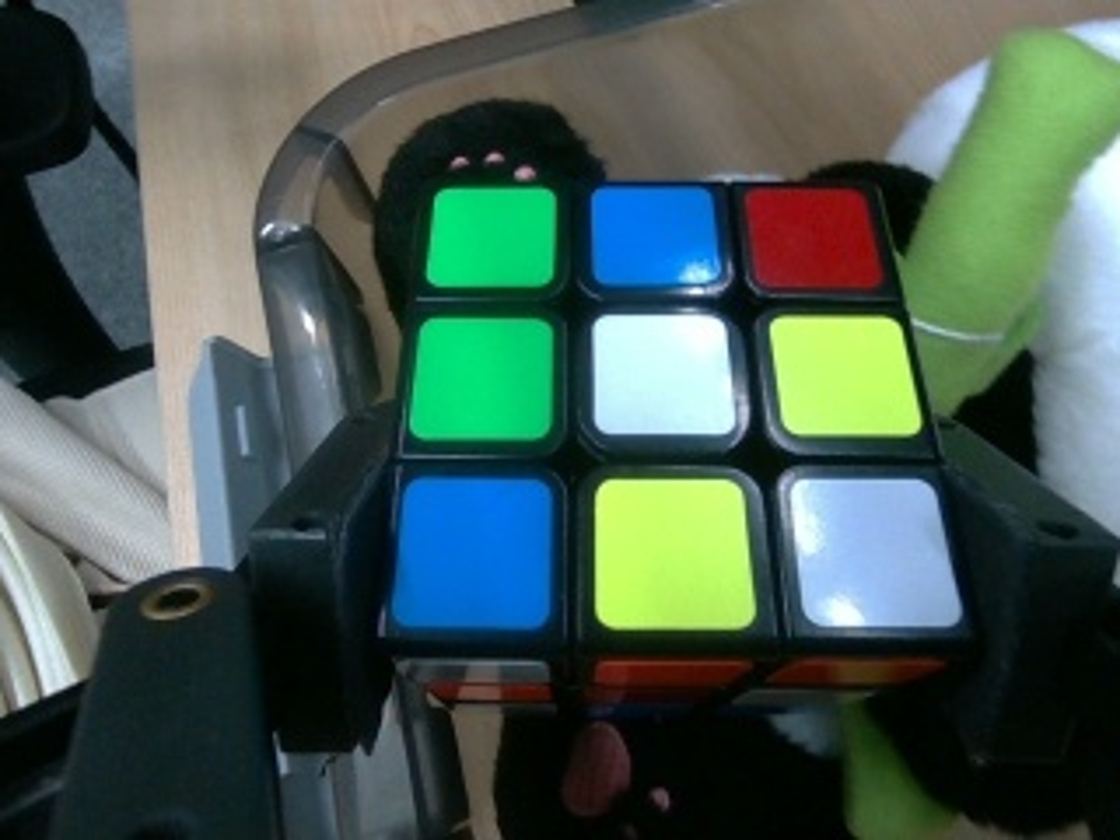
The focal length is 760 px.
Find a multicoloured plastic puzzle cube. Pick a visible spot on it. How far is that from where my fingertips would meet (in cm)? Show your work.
Where the fingertips would meet: pixel (626, 463), depth: about 11.2 cm
Multicoloured plastic puzzle cube: pixel (670, 428), depth: about 8.1 cm
Ahead = object depth - fingertip depth = 8.1 - 11.2 = -3.1 cm
Right of the fingertips: about 0.2 cm
Down from the fingertips: about -0.6 cm
Distance = sqrt(ahead^2 + right^2 + down^2) = sqrt((-3.1)^2 + 0.2^2 + (-0.6)^2) = 3.2 cm
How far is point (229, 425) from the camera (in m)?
0.13
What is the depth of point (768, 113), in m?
0.30
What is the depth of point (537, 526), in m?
0.08
